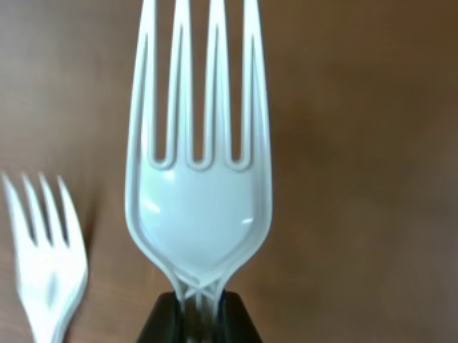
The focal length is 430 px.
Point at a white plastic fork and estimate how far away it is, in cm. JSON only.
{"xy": [49, 251], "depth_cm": 17.0}
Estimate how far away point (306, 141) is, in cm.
17.5
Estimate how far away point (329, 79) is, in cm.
17.4
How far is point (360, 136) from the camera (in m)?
0.176
